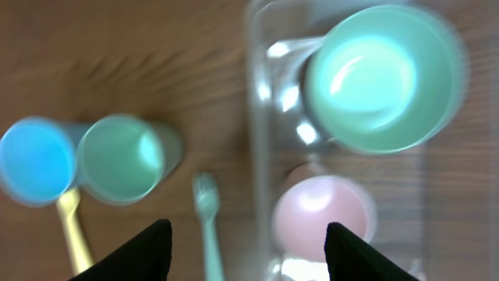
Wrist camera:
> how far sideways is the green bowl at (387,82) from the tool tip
0.136 m to the right.
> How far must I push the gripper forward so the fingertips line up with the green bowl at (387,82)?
0.180 m.
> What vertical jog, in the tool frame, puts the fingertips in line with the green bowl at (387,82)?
0.015 m up.
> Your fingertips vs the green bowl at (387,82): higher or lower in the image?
Lower.
